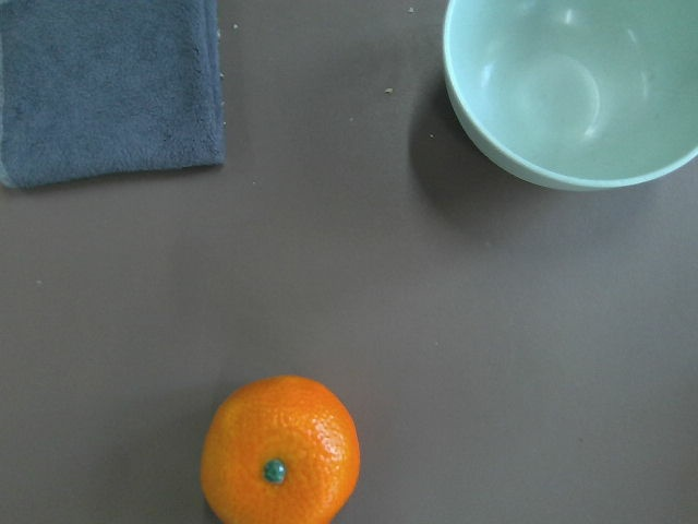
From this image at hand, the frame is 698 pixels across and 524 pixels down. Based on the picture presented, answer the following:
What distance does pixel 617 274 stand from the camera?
0.888 ft

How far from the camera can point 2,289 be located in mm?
276

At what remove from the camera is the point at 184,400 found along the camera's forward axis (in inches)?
10.48

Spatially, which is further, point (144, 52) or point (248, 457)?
point (144, 52)

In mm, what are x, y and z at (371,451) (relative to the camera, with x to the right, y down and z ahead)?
(11, 99, 261)

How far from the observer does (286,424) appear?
20.9 cm

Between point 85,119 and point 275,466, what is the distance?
21.1 centimetres

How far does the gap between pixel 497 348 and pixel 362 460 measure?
0.300ft

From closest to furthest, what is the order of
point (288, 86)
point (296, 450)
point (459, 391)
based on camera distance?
1. point (296, 450)
2. point (459, 391)
3. point (288, 86)

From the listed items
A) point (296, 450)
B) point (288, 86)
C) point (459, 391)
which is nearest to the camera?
point (296, 450)

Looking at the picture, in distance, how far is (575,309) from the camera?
0.881ft

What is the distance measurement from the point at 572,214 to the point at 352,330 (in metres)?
0.135

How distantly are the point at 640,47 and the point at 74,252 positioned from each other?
1.063 ft

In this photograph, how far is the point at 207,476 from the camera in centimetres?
21.2

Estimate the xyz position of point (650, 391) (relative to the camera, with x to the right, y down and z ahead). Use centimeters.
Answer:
(15.7, 6.8, 26.2)

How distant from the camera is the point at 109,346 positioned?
27.1 centimetres

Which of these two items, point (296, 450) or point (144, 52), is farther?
point (144, 52)

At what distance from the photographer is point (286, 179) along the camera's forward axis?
0.924 ft

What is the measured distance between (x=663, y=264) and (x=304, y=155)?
0.669 ft

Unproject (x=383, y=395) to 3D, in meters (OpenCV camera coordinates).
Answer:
(0.017, 0.071, 0.265)

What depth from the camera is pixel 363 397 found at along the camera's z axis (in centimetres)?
26.5

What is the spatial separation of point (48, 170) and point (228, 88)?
108mm

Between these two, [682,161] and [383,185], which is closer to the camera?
[682,161]
